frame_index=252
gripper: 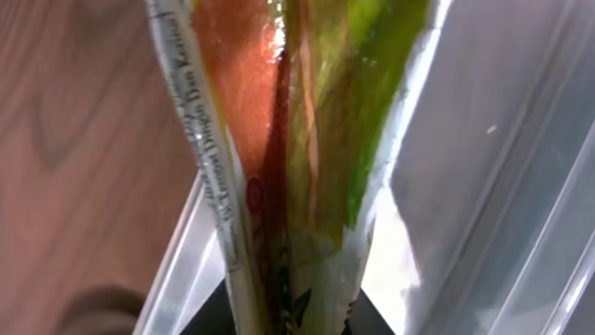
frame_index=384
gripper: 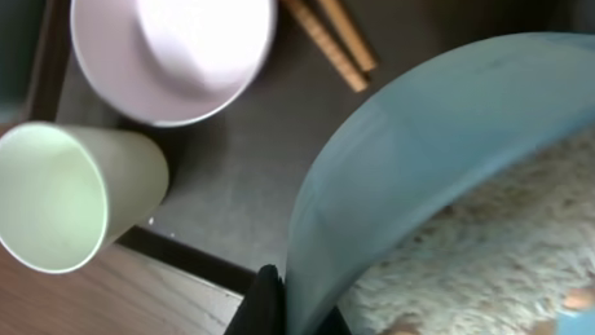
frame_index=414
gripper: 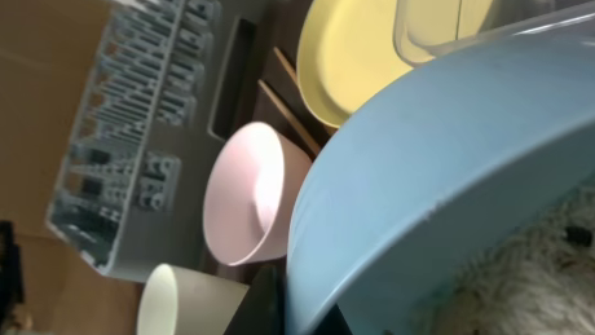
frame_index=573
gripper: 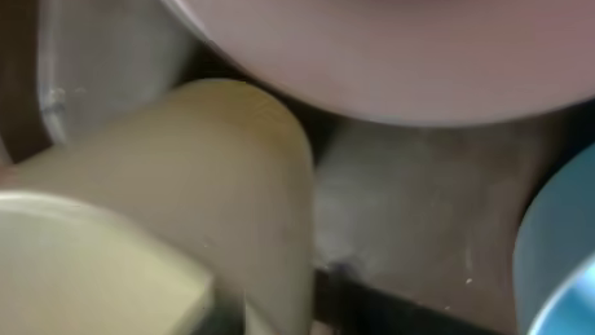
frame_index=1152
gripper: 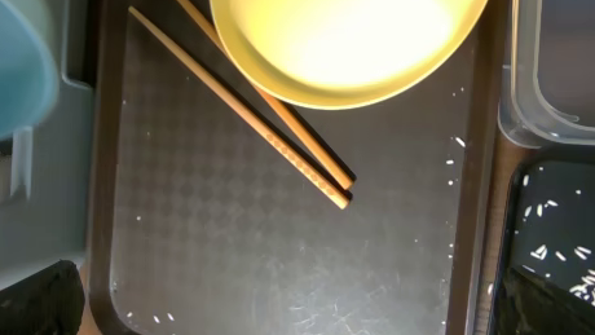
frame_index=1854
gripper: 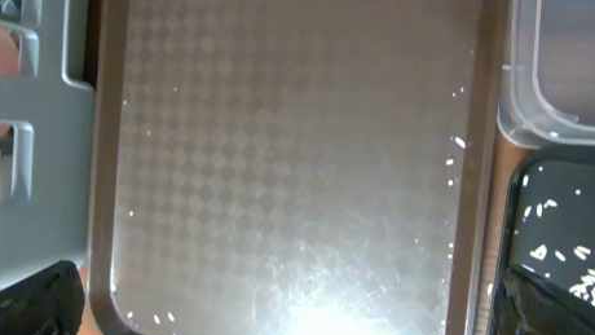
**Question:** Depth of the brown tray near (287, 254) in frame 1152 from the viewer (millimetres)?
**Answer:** 301 mm

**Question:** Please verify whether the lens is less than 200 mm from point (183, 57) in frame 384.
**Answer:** Nope

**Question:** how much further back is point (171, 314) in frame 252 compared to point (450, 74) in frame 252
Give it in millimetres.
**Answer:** 42 mm

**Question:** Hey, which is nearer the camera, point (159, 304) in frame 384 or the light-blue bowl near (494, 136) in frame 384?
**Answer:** The light-blue bowl near (494, 136) in frame 384

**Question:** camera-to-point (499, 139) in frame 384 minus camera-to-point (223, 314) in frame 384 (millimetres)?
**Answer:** -233 mm

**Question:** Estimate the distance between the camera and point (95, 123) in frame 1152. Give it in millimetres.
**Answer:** 355 mm

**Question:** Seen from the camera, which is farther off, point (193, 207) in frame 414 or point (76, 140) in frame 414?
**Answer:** Point (76, 140) in frame 414

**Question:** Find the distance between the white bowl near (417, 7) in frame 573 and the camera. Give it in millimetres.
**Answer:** 112 mm

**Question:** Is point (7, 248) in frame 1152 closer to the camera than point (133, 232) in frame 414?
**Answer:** Yep

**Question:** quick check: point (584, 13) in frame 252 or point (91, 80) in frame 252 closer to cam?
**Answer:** Point (584, 13) in frame 252

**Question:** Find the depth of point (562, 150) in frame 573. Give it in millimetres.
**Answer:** 129 mm

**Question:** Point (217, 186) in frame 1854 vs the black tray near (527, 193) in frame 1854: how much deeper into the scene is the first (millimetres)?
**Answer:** 77 mm

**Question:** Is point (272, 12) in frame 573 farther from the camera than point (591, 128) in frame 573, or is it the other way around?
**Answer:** Point (591, 128) in frame 573

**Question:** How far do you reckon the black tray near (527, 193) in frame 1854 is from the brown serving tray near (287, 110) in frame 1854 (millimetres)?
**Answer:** 157 mm

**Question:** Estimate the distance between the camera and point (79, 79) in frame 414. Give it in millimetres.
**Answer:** 988 mm

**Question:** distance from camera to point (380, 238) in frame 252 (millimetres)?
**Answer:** 248 mm

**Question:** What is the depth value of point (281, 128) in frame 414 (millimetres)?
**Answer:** 410 mm

